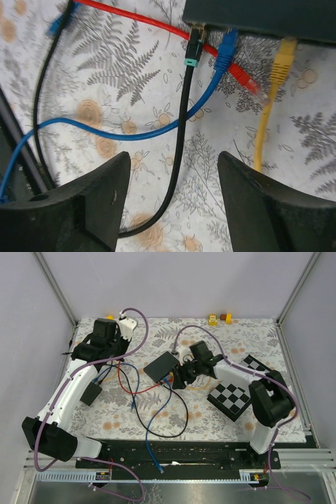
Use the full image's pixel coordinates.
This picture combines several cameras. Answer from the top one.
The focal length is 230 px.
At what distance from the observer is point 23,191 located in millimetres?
335

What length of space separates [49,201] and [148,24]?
20.2 centimetres

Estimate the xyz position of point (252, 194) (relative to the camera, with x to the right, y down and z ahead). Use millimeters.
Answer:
(31, 25, 82)

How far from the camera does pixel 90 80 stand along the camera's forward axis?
0.265m

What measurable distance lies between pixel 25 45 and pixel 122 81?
160 millimetres

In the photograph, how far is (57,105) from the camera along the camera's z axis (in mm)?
290

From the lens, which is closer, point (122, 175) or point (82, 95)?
point (122, 175)

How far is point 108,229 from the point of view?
0.338 ft

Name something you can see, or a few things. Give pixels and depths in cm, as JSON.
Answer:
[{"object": "blue plug", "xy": [226, 44], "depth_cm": 18.2}, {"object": "yellow plug", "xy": [282, 60], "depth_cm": 16.7}, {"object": "black plug", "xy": [193, 47], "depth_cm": 19.1}]

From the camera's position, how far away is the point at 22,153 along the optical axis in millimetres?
330

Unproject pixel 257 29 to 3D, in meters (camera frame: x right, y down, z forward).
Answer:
(0.066, -0.071, 0.166)

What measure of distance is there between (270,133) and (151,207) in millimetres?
146

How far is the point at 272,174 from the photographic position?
195mm

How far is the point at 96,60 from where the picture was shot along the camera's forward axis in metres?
0.259

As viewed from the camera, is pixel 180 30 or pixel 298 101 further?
pixel 180 30

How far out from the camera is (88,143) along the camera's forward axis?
27.6cm

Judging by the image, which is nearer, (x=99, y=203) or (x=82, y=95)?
(x=99, y=203)

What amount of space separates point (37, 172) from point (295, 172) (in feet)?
1.063
